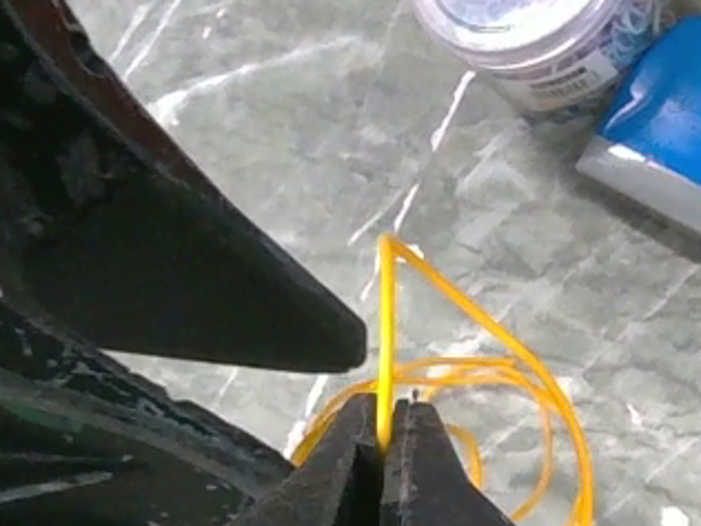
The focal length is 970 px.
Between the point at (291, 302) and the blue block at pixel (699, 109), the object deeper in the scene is the blue block at pixel (699, 109).
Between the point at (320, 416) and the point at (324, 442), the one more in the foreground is the point at (324, 442).
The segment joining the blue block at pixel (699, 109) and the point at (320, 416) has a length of 14.8 cm.
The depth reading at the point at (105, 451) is 15.3 cm.
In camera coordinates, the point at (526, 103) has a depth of 26.7 cm.
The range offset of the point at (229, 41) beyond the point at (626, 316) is 9.6 cm.
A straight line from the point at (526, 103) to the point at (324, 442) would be 16.8 cm long.
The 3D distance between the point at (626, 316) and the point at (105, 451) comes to 16.0 cm.
